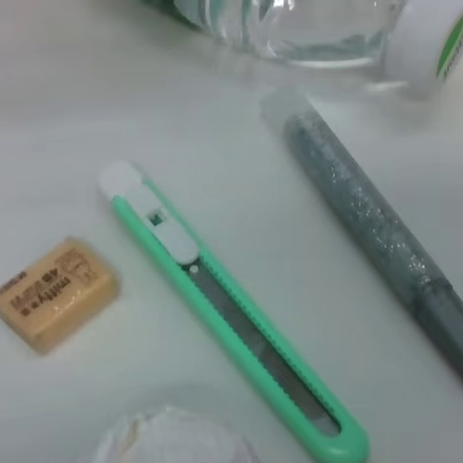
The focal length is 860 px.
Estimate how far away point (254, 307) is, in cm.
26.1
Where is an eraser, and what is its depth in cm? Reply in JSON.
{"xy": [56, 292], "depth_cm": 25.8}
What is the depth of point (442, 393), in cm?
25.4
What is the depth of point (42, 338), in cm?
25.3
